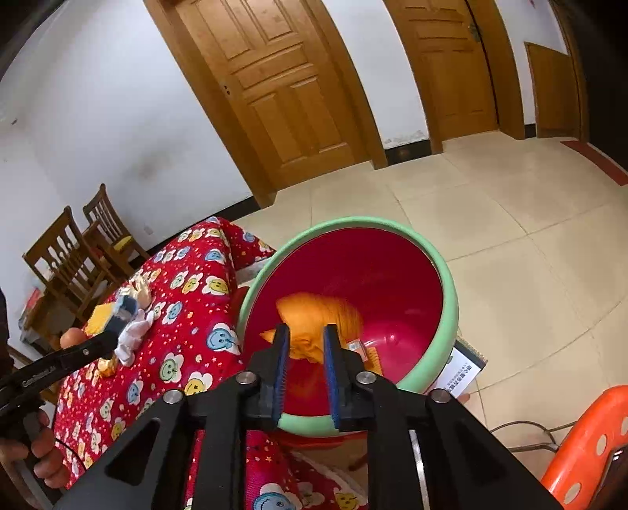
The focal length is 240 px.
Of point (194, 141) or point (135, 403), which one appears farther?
point (194, 141)

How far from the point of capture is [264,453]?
0.128 metres

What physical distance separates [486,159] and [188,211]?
2.259 meters

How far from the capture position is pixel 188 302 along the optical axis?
269mm

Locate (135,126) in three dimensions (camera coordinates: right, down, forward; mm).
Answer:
(-1291, -1054, 1222)

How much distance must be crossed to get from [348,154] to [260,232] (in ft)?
2.876

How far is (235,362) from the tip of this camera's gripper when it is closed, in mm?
100

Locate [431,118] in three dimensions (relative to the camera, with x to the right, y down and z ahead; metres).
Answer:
(0.817, -1.005, 1.241)

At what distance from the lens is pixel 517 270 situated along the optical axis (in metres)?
0.648

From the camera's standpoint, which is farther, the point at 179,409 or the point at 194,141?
the point at 194,141

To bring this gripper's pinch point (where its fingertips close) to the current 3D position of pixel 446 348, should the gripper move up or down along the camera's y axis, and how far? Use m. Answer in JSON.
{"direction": "down", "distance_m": 0.021}

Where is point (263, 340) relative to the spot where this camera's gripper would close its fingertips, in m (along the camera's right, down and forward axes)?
(-0.060, 0.056, 0.171)

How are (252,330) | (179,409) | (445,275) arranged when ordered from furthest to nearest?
1. (252,330)
2. (445,275)
3. (179,409)

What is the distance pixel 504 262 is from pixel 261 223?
1.438 metres

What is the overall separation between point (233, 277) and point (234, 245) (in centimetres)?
17.6

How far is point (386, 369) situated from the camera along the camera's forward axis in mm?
382

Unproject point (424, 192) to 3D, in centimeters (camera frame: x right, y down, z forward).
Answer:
(62.9, -41.7, 116.9)

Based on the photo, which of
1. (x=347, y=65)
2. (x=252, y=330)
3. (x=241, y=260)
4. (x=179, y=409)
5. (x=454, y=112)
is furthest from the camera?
(x=454, y=112)

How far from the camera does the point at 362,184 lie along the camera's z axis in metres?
1.465

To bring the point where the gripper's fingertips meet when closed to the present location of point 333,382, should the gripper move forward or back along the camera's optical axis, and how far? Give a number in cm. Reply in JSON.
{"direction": "back", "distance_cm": 4.9}

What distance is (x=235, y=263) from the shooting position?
1.674 feet

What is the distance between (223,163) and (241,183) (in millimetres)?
211

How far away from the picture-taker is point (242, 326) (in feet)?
0.909

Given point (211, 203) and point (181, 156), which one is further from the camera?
point (211, 203)

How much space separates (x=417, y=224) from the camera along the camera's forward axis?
1.022 meters

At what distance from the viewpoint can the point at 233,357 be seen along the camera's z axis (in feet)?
0.637

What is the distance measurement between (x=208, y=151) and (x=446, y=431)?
180.5cm
